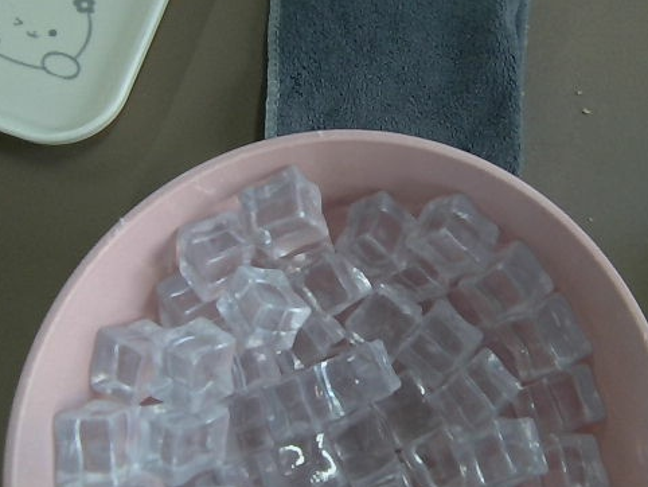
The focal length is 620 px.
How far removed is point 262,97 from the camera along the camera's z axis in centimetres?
30.7

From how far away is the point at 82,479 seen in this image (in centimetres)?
19.9

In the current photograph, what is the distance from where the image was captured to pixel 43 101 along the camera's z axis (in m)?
0.304

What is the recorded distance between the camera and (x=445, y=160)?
20.3cm

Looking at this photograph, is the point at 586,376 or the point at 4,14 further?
the point at 4,14

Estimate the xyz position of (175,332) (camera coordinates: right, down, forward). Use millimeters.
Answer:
(-50, 31, 214)

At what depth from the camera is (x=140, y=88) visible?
1.006 ft

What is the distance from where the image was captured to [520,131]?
0.289m

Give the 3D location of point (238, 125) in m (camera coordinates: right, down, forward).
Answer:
(-0.041, -0.056, 0.304)

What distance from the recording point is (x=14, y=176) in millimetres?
297

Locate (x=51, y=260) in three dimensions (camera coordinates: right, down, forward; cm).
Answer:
(-12.3, 0.8, 28.9)

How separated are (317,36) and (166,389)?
0.183m

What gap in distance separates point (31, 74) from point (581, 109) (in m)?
0.269

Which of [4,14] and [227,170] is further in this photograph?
[4,14]

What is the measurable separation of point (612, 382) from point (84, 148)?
24.8 cm

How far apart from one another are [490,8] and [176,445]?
0.241m

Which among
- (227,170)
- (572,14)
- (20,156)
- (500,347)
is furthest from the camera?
(572,14)

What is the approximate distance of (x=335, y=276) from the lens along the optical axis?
0.231 meters

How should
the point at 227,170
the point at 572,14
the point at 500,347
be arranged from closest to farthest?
1. the point at 227,170
2. the point at 500,347
3. the point at 572,14

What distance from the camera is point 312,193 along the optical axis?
21.3 centimetres

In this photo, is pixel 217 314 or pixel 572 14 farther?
pixel 572 14

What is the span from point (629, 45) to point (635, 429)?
0.693ft

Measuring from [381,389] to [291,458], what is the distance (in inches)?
1.66
